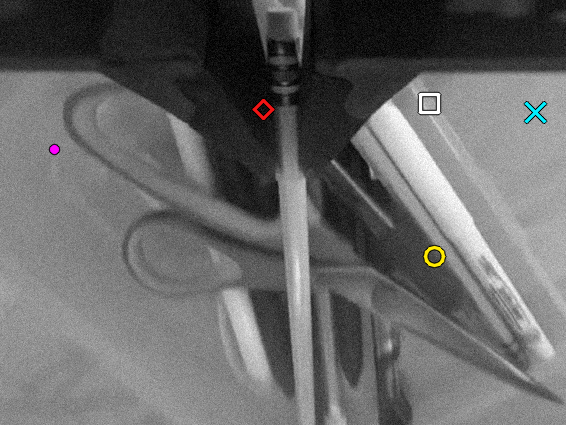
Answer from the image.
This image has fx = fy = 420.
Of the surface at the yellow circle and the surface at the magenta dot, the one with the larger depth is the surface at the magenta dot.
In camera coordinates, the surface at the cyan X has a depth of 5.3in.
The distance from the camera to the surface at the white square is 5.4in.
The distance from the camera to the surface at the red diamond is 3.5in.
